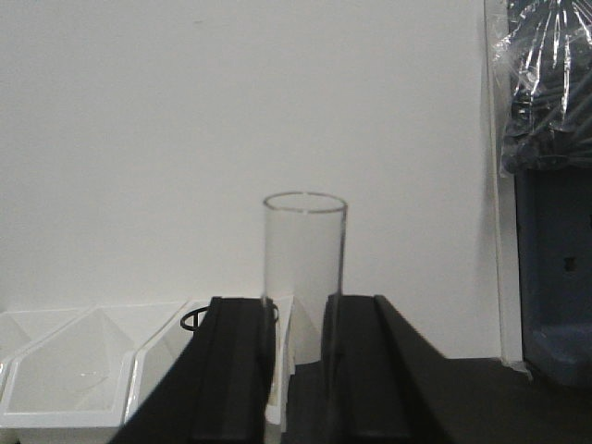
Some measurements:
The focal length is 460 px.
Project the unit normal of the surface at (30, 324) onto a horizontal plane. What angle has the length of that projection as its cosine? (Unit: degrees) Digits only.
18

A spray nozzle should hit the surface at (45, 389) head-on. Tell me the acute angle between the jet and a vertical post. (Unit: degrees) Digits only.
79

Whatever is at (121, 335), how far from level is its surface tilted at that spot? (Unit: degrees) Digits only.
78

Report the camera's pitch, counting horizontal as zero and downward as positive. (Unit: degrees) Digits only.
12

